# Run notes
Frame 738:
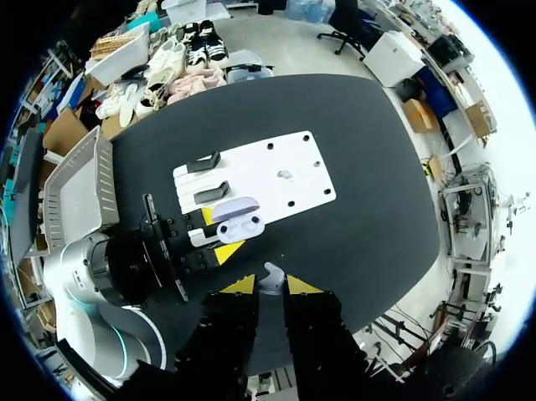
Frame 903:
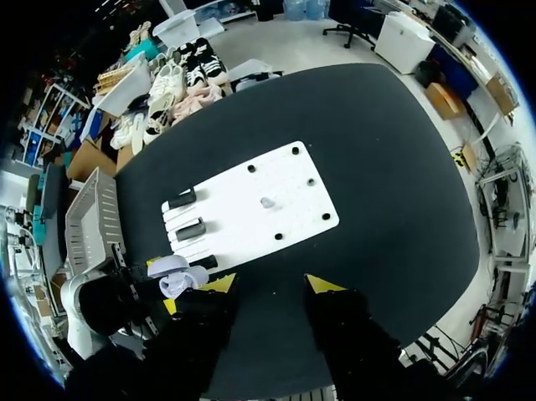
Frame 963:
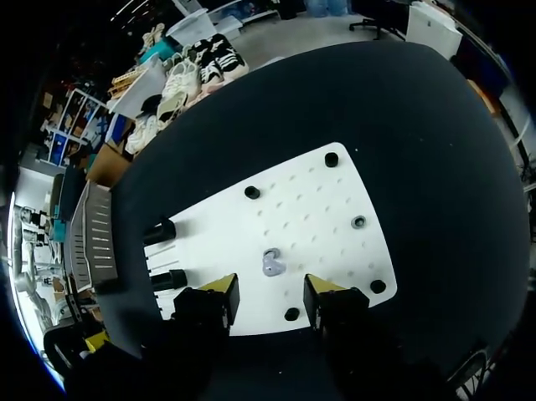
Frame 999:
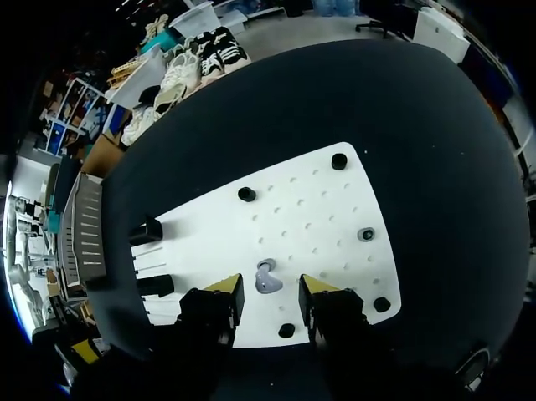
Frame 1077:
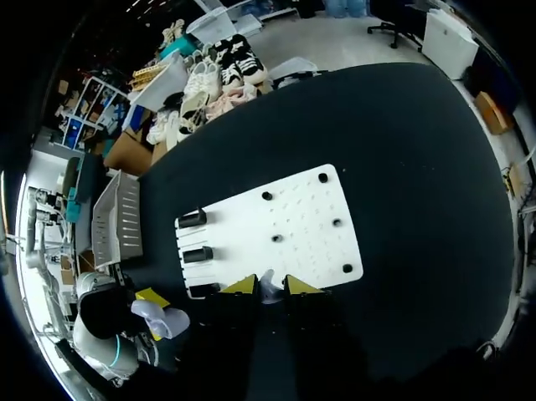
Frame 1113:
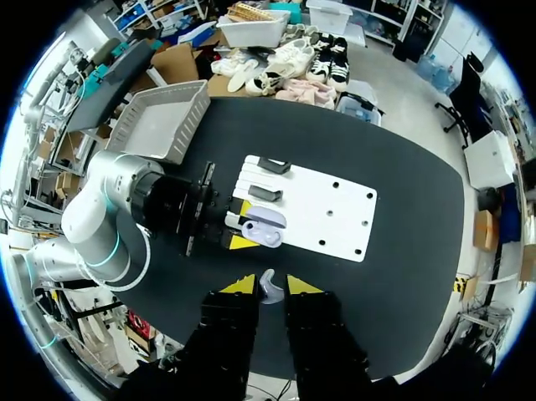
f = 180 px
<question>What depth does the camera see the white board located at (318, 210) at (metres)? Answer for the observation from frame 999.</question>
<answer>around 0.135 m</answer>
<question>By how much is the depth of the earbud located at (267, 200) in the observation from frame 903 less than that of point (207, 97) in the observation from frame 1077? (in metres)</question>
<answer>0.361 m</answer>
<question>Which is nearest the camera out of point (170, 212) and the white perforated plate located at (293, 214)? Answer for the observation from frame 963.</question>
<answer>the white perforated plate located at (293, 214)</answer>
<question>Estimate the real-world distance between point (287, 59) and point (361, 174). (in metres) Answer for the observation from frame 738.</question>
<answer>around 1.647 m</answer>
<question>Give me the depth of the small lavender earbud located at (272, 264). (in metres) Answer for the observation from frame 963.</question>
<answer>around 0.126 m</answer>
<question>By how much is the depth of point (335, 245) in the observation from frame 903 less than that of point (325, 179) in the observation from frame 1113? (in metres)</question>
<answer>0.080 m</answer>
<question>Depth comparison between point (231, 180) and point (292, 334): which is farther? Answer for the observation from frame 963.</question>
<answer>point (231, 180)</answer>
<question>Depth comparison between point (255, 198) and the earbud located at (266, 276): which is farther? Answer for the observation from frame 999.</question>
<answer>point (255, 198)</answer>
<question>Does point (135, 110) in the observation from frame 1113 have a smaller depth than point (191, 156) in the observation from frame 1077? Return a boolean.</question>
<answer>false</answer>
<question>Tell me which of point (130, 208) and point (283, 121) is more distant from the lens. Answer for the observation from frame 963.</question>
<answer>point (130, 208)</answer>
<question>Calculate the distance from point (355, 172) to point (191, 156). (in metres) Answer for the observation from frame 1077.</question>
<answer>around 0.308 m</answer>
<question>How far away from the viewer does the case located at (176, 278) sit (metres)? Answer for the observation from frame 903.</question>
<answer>around 0.138 m</answer>
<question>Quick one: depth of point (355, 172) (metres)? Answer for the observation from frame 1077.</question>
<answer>around 0.219 m</answer>
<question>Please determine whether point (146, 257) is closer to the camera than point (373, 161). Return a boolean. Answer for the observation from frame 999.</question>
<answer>false</answer>
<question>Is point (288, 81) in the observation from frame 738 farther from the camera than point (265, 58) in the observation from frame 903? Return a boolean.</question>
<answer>false</answer>
